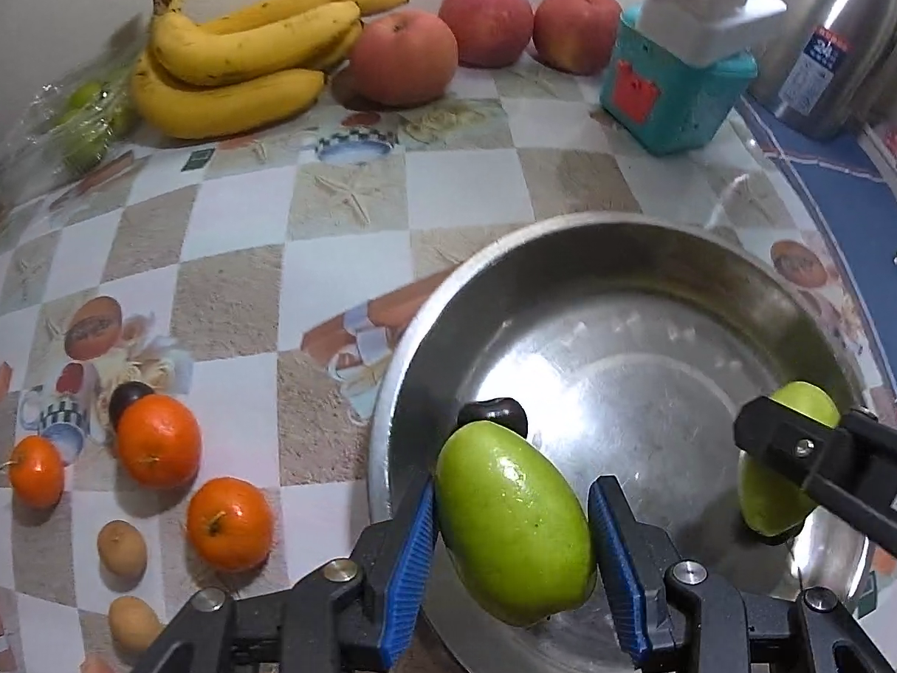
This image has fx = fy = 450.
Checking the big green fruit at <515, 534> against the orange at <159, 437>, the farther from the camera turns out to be the orange.
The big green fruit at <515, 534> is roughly 1.3 inches across.
